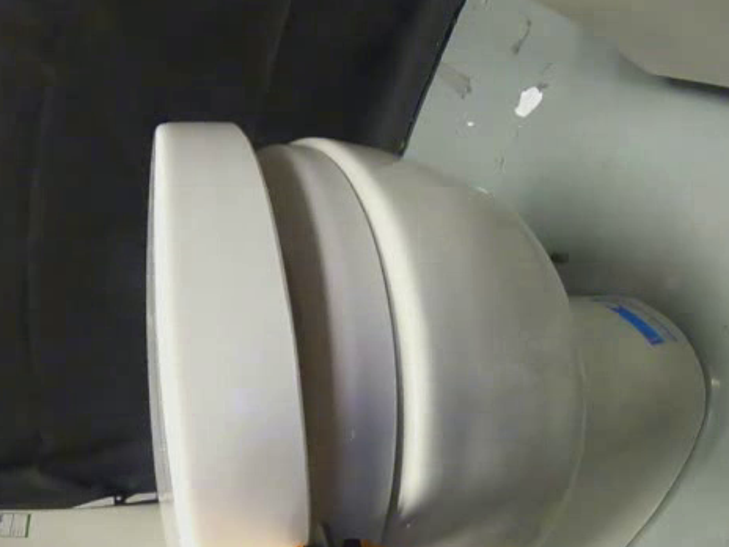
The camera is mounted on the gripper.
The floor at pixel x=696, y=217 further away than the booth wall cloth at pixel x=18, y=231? No.
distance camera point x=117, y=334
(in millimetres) ~1133 millimetres.
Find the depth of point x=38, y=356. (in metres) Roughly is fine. ~1.03 metres.
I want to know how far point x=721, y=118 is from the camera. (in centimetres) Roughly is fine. ~40 centimetres.
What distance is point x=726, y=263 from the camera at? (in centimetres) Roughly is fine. ~39 centimetres.
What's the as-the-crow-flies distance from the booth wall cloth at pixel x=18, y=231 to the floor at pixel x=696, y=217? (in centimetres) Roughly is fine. ~115 centimetres.
